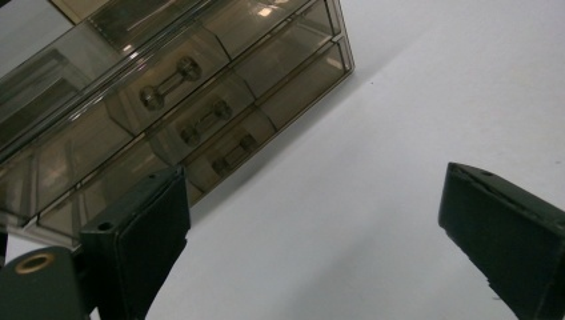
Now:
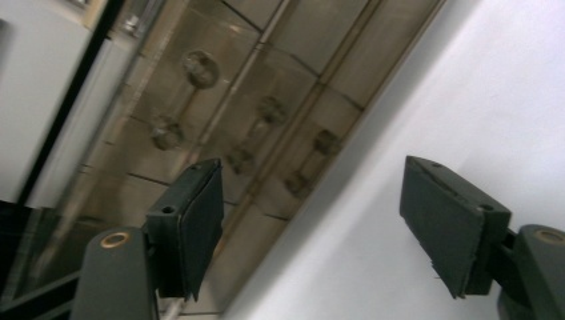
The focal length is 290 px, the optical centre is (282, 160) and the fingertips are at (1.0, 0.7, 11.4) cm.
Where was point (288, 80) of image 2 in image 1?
[236, 96]
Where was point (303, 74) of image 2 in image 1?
[246, 95]
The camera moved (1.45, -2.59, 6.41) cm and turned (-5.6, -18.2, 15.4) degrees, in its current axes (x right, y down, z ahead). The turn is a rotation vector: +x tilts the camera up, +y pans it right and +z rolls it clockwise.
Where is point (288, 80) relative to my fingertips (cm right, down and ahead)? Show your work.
Match in image 1: (236, 96)
Lens distortion: small
With the camera's turn undone = (236, 96) rotated by (5.6, 18.2, -15.4) degrees = (308, 69)
Parallax in x = 308 - 288 = 20 px
Pixels from centre = 308 - 282 = 26 px
Depth = (focal length × move right - pixels from centre × move ahead) / parallax = (290 × 1.45 - 26 × 6.41) / 20 = (420.5 - 166.66) / 20 = 253.84 / 20 = 12.7 cm
Right of the camera = (x - centre x) × depth / focal length = (288 - 282) × 12.7 / 290 = 0.3 cm
Down from the camera = (y - centre y) × depth / focal length = (80 - 160) × 12.7 / 290 = -3.5 cm
Offset = (right, down, depth) - fingertips = (0.3, -3.5, 12.7) - (1.0, 0.7, 11.4) = (-0.7, -4.2, 1.3) cm
Between the fingers? no
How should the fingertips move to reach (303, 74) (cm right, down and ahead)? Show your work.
Match in image 1: (246, 95)
Lens distortion: small
With the camera's turn undone = (246, 95) rotated by (5.6, 18.2, -15.4) degrees = (318, 64)
Parallax in x = 318 - 303 = 15 px
Pixels from centre = 318 - 282 = 36 px
Depth = (focal length × move right - pixels from centre × move ahead) / parallax = (290 × 1.45 - 36 × 6.41) / 15 = (420.5 - 230.76) / 15 = 189.74 / 15 = 12.6 cm
Right of the camera = (x - centre x) × depth / focal length = (303 - 282) × 12.6 / 290 = 0.9 cm
Down from the camera = (y - centre y) × depth / focal length = (74 - 160) × 12.6 / 290 = -3.7 cm
Offset = (right, down, depth) - fingertips = (0.9, -3.7, 12.6) - (1.0, 0.7, 11.4) = (-0.1, -4.4, 1.2) cm
Between the fingers? no
